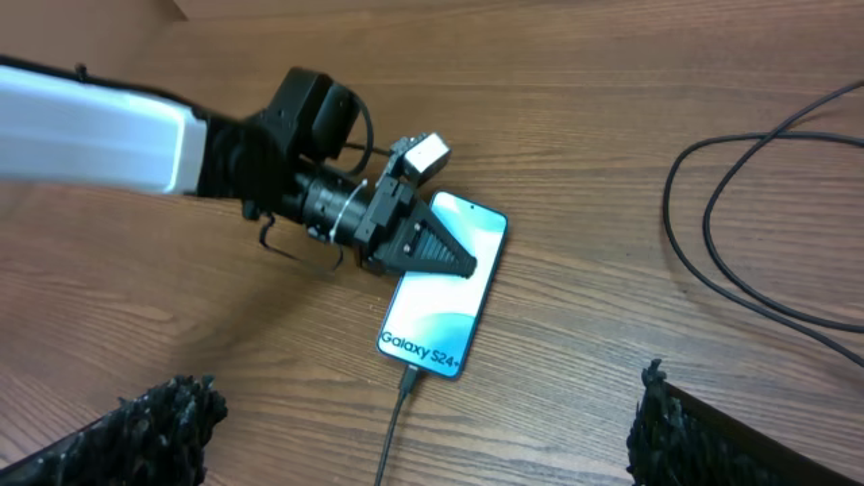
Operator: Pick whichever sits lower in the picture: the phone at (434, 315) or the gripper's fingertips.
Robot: the gripper's fingertips
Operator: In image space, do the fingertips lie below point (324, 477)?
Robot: no
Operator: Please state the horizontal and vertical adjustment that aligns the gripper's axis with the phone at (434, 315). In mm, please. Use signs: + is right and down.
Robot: [3, 145]
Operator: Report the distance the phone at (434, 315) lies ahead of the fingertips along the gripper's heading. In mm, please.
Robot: 248
